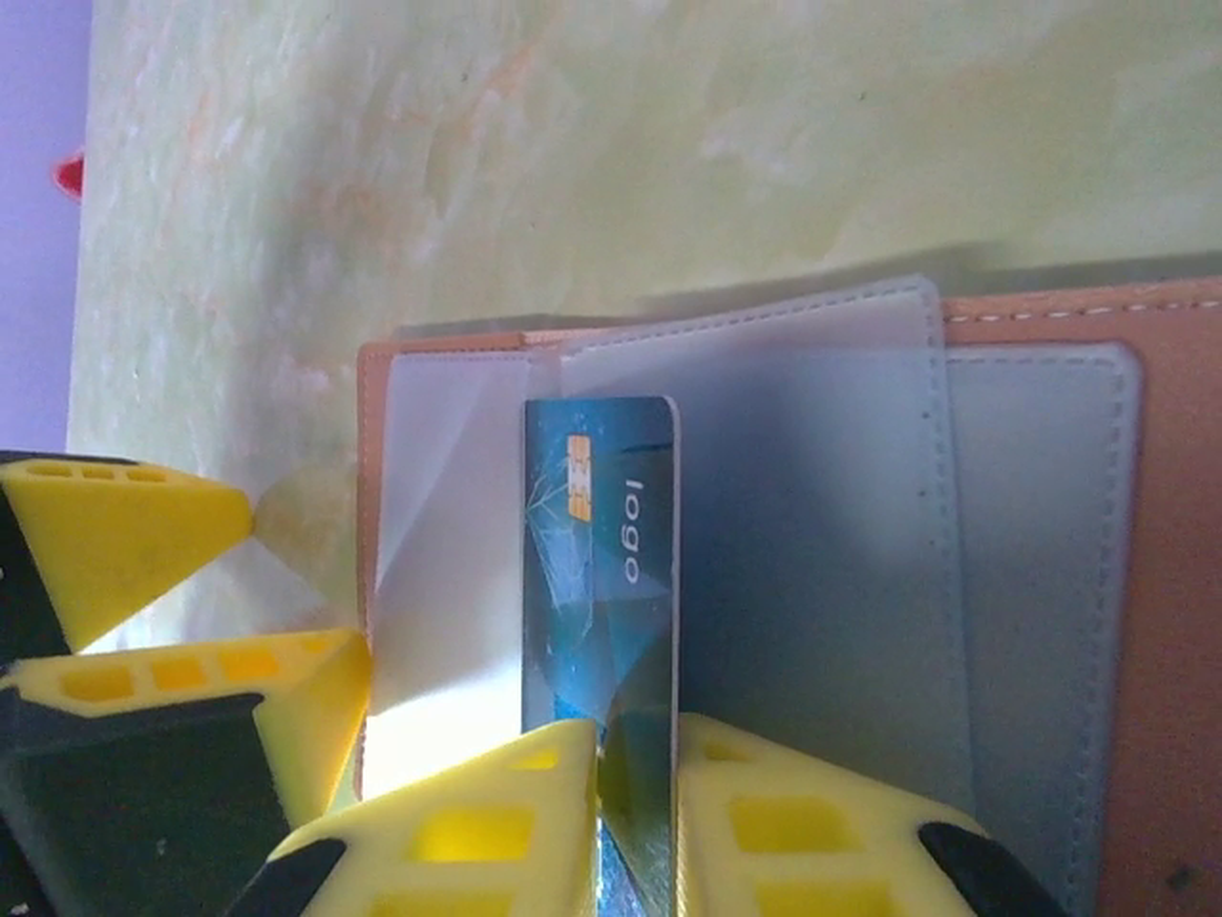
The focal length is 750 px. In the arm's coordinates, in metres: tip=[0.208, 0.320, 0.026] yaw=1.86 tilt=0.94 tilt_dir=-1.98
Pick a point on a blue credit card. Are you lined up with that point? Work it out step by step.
Blue credit card: pixel (602, 535)
Where the gripper would land if it went straight down: (630, 751)
Error right in the picture ≈ -0.001 m
Error up in the picture ≈ 0.027 m
Picture right, in the arm's axes = (cos(yaw), sin(yaw)) = (cos(1.86), sin(1.86)) = (-0.285, 0.958)
Picture up, in the arm's axes = (-sin(yaw), cos(yaw)) = (-0.958, -0.285)
Move = error right × picture right + error up × picture up = -0.001 × (-0.285, 0.958) + 0.027 × (-0.958, -0.285) = (-0.026, -0.009) m
Goal = tip + move = (0.208, 0.320) + (-0.026, -0.009) = (0.182, 0.311) m
Length of the move = √((-0.026)² + (-0.009)²) = 0.028 m
Lined up (within 0.02 m)? 0.028 ≥ 0.02, so no
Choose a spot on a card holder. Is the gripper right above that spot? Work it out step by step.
Card holder: pixel (1165, 631)
Where the gripper would land if it went straight down: (630, 751)
Error right in the picture ≈ 0.054 m
Error up in the picture ≈ 0.016 m
Picture right, in the arm's axes = (cos(yaw), sin(yaw)) = (cos(1.86), sin(1.86)) = (-0.285, 0.958)
Picture up, in the arm's axes = (-sin(yaw), cos(yaw)) = (-0.958, -0.285)
Move = error right × picture right + error up × picture up = 0.054 × (-0.285, 0.958) + 0.016 × (-0.958, -0.285) = (-0.031, 0.047) m
Goal = tip + move = (0.208, 0.320) + (-0.031, 0.047) = (0.177, 0.367) m
Length of the move = √((-0.031)² + 0.047²) = 0.056 m
Lined up (within 0.02 m)? 0.056 ≥ 0.02, so no
